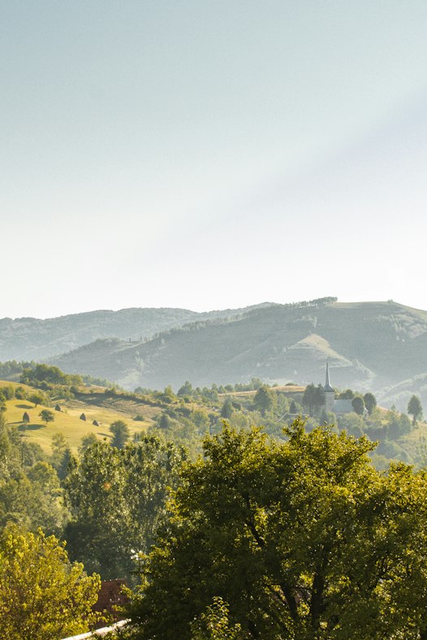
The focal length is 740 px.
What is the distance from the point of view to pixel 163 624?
77.7 feet

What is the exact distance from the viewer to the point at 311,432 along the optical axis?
28413 mm

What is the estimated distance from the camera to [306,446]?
2668 cm

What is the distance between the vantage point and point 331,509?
24.1 m

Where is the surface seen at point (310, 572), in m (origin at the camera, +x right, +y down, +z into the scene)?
(3.36, 8.73, 24.35)

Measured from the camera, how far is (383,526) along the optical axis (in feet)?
80.1

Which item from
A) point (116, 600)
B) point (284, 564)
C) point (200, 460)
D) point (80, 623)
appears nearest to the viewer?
point (284, 564)

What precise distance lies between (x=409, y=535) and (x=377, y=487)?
84.2 inches

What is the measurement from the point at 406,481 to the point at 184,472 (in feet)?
26.8

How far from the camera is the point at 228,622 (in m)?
24.2

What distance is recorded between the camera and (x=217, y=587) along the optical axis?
2384 cm

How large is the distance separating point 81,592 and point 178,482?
32862mm

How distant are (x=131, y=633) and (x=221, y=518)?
5.12 meters

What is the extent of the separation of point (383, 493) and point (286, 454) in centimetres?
365

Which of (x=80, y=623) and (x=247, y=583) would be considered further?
(x=80, y=623)

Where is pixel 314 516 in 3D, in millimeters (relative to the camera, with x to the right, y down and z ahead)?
(3508, 6853, 24710)

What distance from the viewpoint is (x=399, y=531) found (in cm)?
2415

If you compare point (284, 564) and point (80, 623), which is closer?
point (284, 564)

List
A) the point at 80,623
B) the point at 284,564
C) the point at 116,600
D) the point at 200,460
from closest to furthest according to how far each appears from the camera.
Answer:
the point at 284,564 < the point at 200,460 < the point at 80,623 < the point at 116,600

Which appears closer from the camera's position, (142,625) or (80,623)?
(142,625)

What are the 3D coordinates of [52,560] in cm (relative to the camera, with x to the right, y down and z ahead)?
(-1049, 1573, 4615)

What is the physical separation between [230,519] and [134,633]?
5.20 meters

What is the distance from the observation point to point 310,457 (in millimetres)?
26296
